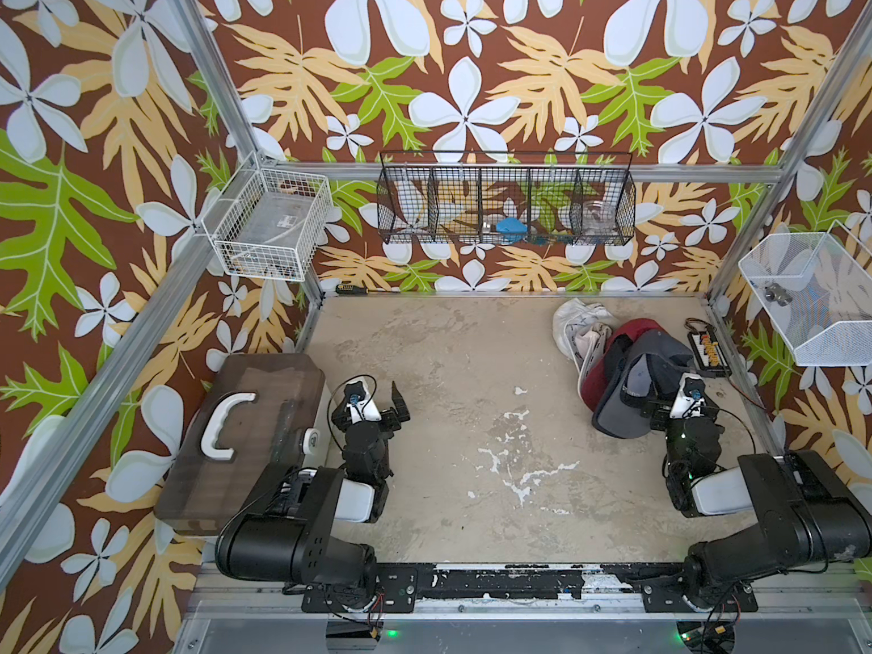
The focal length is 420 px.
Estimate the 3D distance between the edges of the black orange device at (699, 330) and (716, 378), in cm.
13.5
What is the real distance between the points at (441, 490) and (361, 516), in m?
0.26
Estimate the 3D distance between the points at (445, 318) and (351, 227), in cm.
34.5
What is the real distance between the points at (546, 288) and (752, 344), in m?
0.57
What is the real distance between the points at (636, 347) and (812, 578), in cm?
62.4
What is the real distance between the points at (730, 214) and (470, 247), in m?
0.68
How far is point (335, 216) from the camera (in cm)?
107.2
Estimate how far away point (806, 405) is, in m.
0.90
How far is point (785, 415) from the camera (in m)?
0.98
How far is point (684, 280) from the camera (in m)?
1.25
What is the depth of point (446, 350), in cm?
110.6
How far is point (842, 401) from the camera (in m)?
0.80
